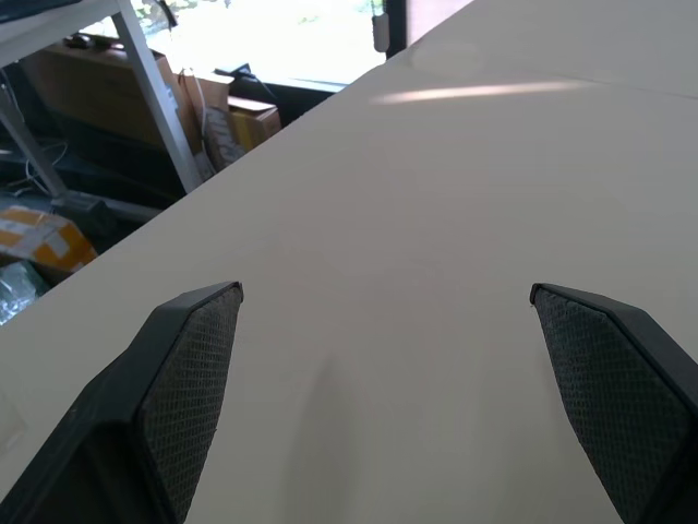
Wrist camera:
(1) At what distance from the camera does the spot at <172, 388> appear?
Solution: Roughly 6.4 centimetres.
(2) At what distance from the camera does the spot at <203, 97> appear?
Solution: Roughly 112.8 centimetres.
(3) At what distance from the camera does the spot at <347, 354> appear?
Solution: Roughly 14.8 centimetres.
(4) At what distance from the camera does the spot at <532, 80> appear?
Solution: Roughly 28.8 centimetres.
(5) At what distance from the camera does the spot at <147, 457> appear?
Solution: Roughly 5.8 centimetres.
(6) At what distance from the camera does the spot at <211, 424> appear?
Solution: Roughly 7.9 centimetres.
